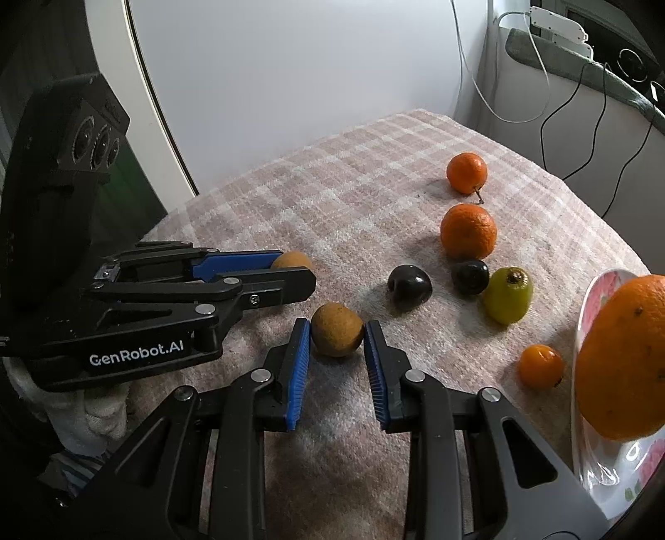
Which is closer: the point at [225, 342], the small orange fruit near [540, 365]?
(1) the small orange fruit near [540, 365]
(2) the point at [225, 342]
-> 1
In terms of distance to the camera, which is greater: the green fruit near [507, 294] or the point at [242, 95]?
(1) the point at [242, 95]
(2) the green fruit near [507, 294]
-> 1
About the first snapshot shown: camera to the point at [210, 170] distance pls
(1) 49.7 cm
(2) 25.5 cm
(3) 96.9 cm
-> 2
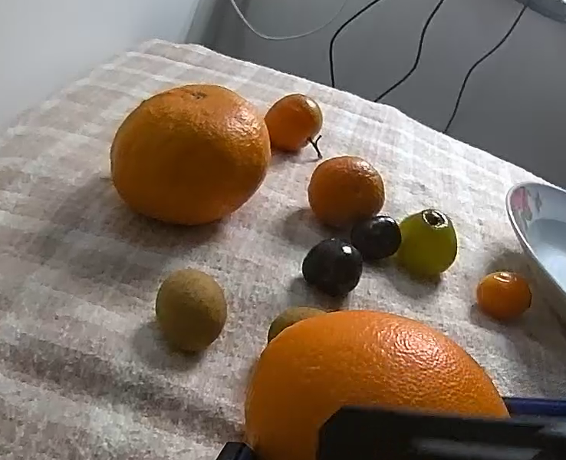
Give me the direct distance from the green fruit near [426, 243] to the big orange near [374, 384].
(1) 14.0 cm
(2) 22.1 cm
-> 1
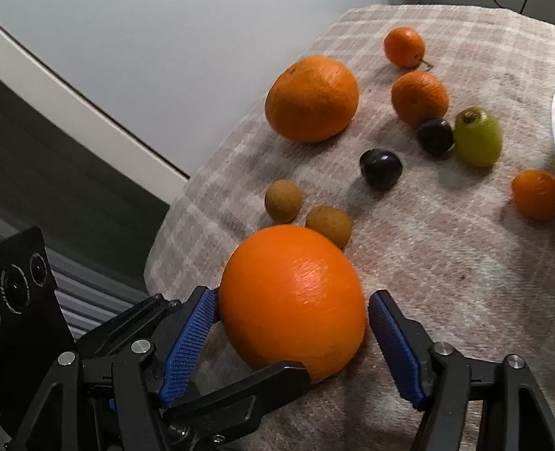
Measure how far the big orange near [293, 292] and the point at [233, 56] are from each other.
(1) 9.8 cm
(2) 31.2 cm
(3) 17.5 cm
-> 2
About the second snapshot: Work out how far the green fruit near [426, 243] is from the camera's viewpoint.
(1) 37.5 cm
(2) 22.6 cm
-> 2
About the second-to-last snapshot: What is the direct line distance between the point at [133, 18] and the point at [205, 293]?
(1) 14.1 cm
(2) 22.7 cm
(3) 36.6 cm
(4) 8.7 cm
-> 3
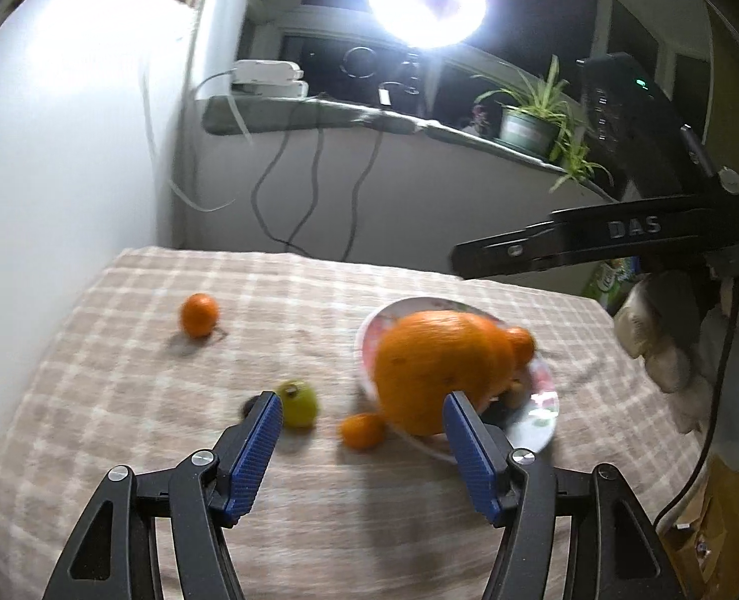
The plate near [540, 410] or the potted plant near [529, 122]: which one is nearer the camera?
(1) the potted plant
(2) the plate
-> 2
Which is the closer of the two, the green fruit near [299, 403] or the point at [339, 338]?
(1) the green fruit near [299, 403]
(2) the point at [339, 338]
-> 1
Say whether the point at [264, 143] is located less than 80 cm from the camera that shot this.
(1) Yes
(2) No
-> 1
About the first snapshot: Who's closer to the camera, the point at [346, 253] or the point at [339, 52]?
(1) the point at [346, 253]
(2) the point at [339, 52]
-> 1
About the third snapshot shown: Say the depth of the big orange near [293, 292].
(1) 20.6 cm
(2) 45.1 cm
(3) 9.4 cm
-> 3
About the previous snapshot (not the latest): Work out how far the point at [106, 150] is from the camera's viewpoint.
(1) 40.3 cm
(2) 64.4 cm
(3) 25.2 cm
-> 3
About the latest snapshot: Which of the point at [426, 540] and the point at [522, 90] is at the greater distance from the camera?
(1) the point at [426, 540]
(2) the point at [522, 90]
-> 2
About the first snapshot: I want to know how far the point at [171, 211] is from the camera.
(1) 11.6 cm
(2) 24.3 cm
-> 2
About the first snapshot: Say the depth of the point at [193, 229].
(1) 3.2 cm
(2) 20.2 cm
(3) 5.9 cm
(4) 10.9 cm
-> 2
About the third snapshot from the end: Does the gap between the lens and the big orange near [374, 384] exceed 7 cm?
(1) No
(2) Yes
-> 2
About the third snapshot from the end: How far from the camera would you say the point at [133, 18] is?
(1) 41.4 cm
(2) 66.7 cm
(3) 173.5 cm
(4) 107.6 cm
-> 1
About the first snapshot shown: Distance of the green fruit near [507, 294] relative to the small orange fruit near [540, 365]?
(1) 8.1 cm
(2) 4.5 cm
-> 2
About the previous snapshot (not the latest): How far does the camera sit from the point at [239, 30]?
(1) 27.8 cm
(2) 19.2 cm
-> 1
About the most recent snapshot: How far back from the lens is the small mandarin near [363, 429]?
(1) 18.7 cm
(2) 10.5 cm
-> 1
